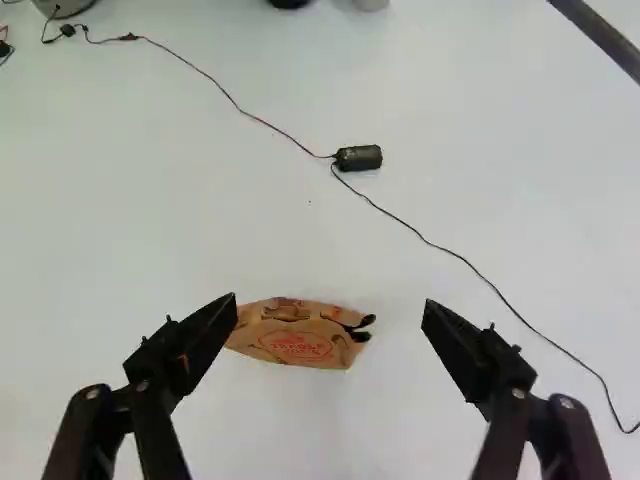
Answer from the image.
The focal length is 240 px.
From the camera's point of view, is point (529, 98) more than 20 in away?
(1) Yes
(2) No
(1)
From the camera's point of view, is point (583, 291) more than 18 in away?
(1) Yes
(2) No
(1)
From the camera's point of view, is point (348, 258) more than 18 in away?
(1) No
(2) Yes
(2)
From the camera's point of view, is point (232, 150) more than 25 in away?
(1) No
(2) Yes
(2)
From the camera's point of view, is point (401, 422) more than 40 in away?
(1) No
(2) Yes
(1)
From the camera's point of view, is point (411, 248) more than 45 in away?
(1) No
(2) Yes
(1)
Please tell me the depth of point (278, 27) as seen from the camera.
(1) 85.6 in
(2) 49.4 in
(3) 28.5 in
(2)
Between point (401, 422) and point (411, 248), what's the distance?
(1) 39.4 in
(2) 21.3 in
(2)
